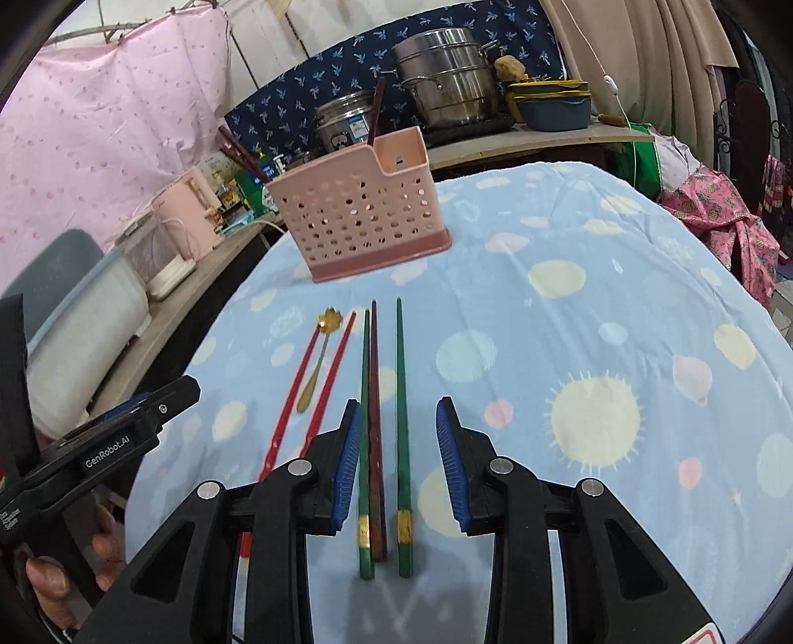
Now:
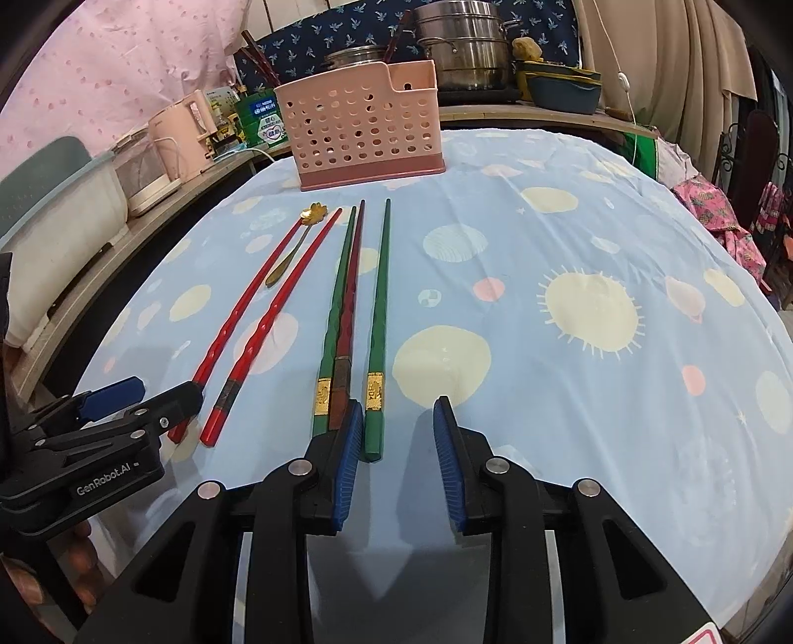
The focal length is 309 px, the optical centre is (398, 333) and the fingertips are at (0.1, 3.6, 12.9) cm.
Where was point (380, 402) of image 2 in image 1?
[409, 536]
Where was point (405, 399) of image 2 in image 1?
[430, 529]
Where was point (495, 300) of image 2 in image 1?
[505, 426]
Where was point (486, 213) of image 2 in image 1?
[494, 310]
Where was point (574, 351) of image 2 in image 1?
[573, 474]
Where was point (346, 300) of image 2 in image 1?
[372, 437]
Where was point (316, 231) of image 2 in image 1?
[335, 343]
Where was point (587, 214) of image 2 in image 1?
[595, 291]
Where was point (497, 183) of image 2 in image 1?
[504, 263]
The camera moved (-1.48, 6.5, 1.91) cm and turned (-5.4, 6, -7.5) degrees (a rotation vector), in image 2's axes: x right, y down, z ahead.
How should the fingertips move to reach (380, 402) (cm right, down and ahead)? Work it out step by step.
Match in image 1: (409, 536)
Lens distortion: too large to triangulate
Depth by eye ≈ 13.2 cm
Right of the camera ≈ -0.8 cm
Down from the camera ≈ 3.1 cm
Offset = (right, down, depth) - fingertips = (-0.8, 3.1, 13.2) - (0.1, 3.6, 12.9) = (-0.9, -0.5, 0.3) cm
If I closed now, would that point be between the fingertips? yes
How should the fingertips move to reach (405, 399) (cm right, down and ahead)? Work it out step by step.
Match in image 1: (430, 529)
Lens distortion: too large to triangulate
Depth by eye ≈ 13.4 cm
Right of the camera = (x - centre x) · depth / focal length = (405 - 398) · 13.4 / 309 = 0.3 cm
Down from the camera = (y - centre y) · depth / focal length = (399 - 333) · 13.4 / 309 = 2.9 cm
Offset = (right, down, depth) - fingertips = (0.3, 2.9, 13.4) - (0.1, 3.6, 12.9) = (0.2, -0.7, 0.5) cm
If I closed now, would that point be between the fingertips? maybe
